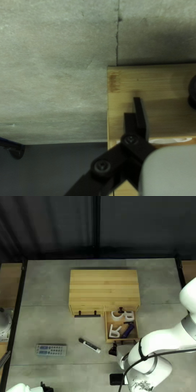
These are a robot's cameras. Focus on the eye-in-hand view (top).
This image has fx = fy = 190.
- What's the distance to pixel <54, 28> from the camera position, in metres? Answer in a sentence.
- The z-distance from the camera to pixel <54, 28> is 0.141 metres.
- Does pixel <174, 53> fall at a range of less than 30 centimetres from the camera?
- yes
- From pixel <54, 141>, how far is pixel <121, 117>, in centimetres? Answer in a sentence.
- Pixel <54, 141> and pixel <121, 117> sit about 51.2 centimetres from each other.
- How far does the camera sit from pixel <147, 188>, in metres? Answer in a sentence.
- Along the camera's viewing axis, pixel <147, 188> is 0.067 metres out.
